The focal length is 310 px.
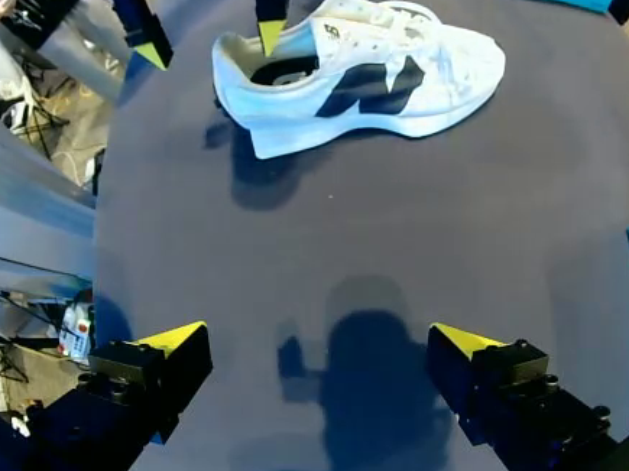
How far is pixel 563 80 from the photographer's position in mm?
259

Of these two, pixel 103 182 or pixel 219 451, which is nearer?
pixel 219 451

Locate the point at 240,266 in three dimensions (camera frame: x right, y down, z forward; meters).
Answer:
(-0.069, 0.029, 0.279)

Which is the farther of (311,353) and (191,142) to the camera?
(191,142)

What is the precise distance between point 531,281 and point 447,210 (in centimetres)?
10.8

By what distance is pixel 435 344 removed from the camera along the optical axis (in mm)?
114

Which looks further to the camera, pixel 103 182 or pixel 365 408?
pixel 103 182

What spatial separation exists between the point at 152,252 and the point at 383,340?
252mm

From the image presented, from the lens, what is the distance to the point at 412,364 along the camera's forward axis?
234mm

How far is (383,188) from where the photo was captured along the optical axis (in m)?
0.271

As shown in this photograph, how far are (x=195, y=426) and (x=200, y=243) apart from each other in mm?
194

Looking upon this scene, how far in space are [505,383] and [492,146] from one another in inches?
10.41

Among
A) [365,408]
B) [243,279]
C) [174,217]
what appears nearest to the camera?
[365,408]

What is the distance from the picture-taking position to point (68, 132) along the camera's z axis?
153.2cm

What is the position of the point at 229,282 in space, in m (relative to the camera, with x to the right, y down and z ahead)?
(-0.080, 0.045, 0.277)

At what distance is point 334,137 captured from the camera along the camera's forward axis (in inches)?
11.44

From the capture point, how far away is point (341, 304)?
25.6cm

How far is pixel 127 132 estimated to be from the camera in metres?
0.350

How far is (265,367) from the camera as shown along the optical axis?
0.254 meters

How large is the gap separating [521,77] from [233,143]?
355 mm

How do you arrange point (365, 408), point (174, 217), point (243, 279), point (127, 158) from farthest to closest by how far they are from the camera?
point (127, 158)
point (174, 217)
point (243, 279)
point (365, 408)

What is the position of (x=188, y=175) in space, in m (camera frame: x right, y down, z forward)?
(-0.140, -0.065, 0.312)

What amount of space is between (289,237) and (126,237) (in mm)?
202
